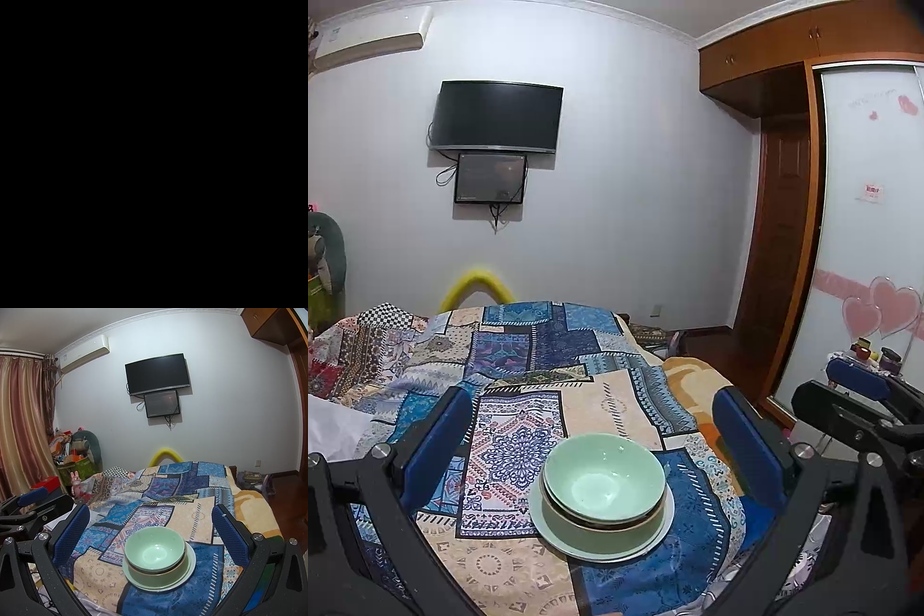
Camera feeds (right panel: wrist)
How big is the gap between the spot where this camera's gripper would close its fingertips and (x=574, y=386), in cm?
50.2

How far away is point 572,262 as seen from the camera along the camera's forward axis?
1.815m

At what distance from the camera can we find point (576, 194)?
167.8cm

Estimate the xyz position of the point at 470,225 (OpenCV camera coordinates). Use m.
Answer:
(-0.826, -0.478, 1.476)

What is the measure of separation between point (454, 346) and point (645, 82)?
6.501ft

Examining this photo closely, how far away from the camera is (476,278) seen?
1564 millimetres

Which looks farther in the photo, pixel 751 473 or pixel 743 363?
pixel 743 363

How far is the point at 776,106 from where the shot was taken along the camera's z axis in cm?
161.9

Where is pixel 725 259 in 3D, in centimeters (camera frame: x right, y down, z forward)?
(93.1, -41.0, 234.3)

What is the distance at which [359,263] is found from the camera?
121.9 cm

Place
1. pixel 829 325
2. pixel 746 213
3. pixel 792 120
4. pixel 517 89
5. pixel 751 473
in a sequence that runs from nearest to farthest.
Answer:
pixel 751 473
pixel 829 325
pixel 517 89
pixel 792 120
pixel 746 213

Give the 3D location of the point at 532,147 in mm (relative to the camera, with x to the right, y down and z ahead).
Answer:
(-451, -902, 1408)

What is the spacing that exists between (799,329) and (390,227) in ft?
7.651

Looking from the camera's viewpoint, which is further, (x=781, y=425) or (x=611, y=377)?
(x=781, y=425)

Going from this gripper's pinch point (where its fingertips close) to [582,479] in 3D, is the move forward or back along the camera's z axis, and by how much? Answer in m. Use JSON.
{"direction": "forward", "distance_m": 0.206}

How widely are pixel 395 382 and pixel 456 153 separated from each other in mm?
1330

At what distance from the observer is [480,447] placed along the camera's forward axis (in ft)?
1.351

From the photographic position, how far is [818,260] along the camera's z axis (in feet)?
3.918

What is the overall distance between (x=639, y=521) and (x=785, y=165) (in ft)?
8.154

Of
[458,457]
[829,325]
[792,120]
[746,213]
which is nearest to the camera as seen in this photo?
[458,457]

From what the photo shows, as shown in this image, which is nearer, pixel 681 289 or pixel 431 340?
pixel 431 340

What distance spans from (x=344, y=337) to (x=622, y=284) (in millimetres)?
1683

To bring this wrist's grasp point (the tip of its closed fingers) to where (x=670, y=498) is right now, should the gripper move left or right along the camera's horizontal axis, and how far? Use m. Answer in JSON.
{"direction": "right", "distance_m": 0.091}

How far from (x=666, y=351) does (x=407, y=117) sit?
2.151 metres

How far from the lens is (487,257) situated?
1579 mm

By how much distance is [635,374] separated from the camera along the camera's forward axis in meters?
0.682

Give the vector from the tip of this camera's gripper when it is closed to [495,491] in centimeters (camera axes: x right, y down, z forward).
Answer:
(-15.9, 23.4, 20.7)
